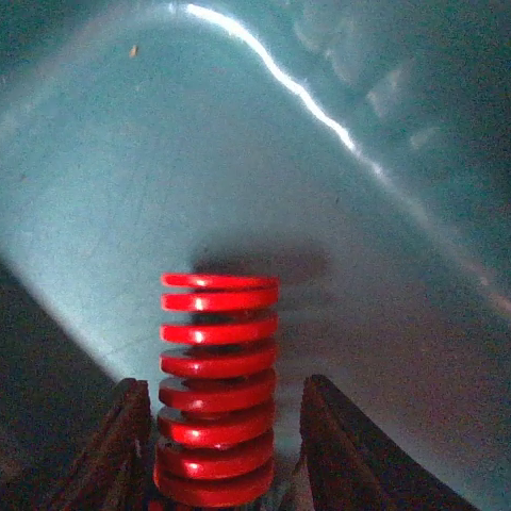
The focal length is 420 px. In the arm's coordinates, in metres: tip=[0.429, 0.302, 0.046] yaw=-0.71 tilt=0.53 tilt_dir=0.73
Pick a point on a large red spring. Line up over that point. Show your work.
Large red spring: pixel (216, 383)
Spot straight below the gripper: (227, 396)
Offset right in the picture ~ -0.003 m
Offset up in the picture ~ 0.003 m
Picture right, in the arm's axes = (cos(yaw), sin(yaw)) = (cos(-0.71), sin(-0.71)) = (0.758, -0.652)
Picture up, in the arm's axes = (-sin(yaw), cos(yaw)) = (0.652, 0.758)
Move = offset right * picture right + offset up * picture up = -0.003 * (0.758, -0.652) + 0.003 * (0.652, 0.758) = (0.000, 0.004) m
Goal = tip + move = (0.429, 0.302) + (0.000, 0.004) = (0.429, 0.306) m
Distance to move = sqrt(0.000**2 + 0.004**2) = 0.004 m
Already lined up (within 0.02 m)? 0.004 < 0.02, so yes
